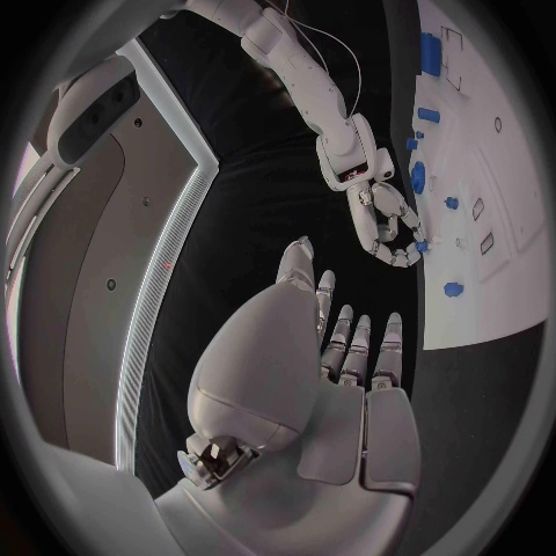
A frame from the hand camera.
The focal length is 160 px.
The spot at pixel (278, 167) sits 101.1 cm from the camera.
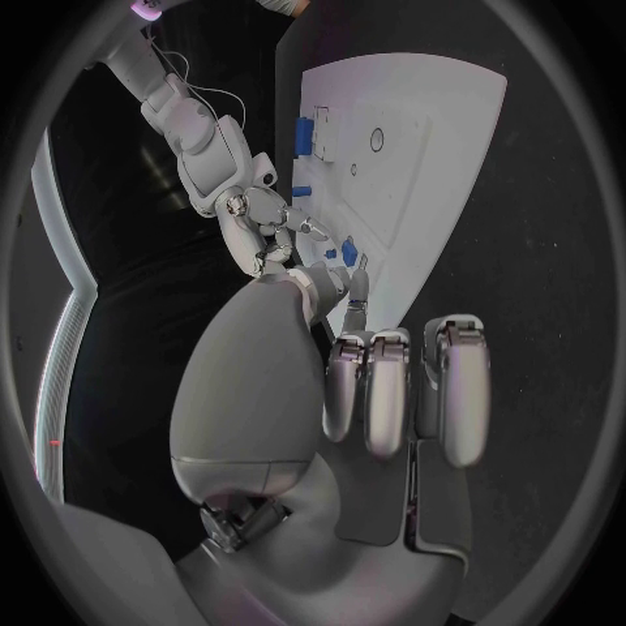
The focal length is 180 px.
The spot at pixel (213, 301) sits 80.0 cm from the camera.
